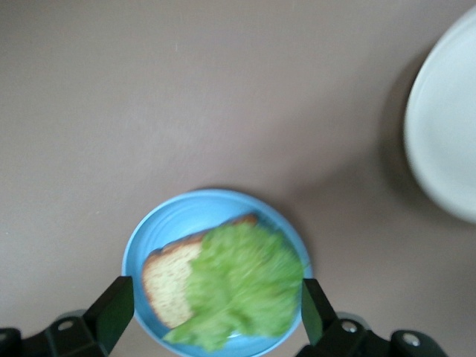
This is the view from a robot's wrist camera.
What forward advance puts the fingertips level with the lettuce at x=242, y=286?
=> 4 inches.
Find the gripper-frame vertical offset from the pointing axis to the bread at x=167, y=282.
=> Down: 3 inches.
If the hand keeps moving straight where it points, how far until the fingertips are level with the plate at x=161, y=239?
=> 6 inches.
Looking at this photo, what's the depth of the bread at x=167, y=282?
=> 12 inches.
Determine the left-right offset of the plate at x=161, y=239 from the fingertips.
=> Left: 3 inches.
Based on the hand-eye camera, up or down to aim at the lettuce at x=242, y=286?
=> Down.
